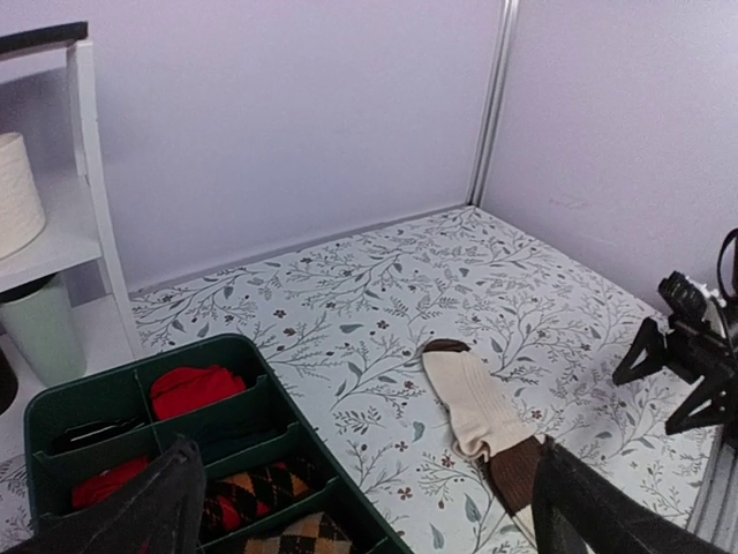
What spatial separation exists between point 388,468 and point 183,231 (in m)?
0.442

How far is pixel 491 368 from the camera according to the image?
0.479 metres

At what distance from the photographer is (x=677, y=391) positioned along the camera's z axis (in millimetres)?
447

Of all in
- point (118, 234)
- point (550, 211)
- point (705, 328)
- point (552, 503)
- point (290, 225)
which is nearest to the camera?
point (552, 503)

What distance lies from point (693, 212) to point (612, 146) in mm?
221

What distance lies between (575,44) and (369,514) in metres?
0.905

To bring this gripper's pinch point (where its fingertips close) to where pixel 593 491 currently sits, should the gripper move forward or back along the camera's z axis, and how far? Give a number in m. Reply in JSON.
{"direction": "back", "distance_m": 0.029}

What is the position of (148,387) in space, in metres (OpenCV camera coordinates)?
(-0.206, 0.109, 0.323)

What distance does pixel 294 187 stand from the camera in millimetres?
653

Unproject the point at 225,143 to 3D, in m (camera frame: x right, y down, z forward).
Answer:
(-0.206, -0.188, 0.534)

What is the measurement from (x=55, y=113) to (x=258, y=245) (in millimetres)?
394

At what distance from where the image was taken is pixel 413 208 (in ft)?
2.885

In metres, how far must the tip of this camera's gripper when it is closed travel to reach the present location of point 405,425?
0.327

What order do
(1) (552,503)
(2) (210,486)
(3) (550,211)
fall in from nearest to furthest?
(1) (552,503), (2) (210,486), (3) (550,211)

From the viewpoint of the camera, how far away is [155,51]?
0.399 metres

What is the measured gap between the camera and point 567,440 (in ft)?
1.262

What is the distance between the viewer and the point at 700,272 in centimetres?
59.8

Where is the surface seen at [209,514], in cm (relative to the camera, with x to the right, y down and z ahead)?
(-11.0, 17.1, 22.7)

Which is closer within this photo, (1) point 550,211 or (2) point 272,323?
(2) point 272,323

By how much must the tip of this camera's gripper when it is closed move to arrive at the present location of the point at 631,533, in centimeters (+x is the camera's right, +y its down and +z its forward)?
(4.8, -0.5, -4.5)

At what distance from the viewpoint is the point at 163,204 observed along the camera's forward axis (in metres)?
0.513

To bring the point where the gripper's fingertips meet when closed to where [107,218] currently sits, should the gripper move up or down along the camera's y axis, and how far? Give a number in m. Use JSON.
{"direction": "up", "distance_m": 0.091}

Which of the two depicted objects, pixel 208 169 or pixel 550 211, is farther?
pixel 550 211

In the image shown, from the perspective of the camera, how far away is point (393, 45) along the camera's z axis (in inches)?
24.82

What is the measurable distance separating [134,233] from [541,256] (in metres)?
0.747

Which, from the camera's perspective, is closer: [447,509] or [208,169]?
[447,509]

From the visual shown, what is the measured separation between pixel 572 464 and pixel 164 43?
22.06 inches
